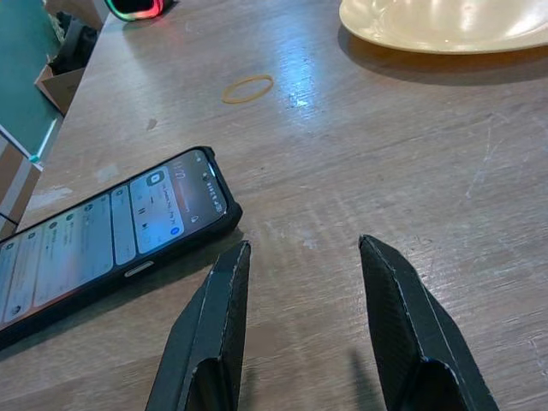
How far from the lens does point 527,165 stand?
0.16 m

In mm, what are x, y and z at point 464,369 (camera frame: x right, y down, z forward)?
(34, 30, 64)

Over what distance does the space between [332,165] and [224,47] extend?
21.9 cm

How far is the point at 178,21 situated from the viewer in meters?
0.44

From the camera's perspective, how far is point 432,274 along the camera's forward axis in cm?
13.8

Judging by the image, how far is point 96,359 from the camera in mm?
144

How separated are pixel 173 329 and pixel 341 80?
221 mm

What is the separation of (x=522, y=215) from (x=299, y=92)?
6.41 inches

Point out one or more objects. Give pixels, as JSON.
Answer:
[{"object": "rubber band", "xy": [248, 87]}]

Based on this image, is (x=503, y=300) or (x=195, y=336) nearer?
(x=195, y=336)

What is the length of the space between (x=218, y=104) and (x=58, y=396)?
0.668 ft

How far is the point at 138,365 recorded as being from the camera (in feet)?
0.46

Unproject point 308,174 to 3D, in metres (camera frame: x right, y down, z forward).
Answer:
(0.018, -0.016, 0.192)

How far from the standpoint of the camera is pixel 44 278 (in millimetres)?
172

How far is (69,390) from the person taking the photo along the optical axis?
0.14m

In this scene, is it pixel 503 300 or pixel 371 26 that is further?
pixel 371 26

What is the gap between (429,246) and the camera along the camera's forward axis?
0.479ft

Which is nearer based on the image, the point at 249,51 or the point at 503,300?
the point at 503,300
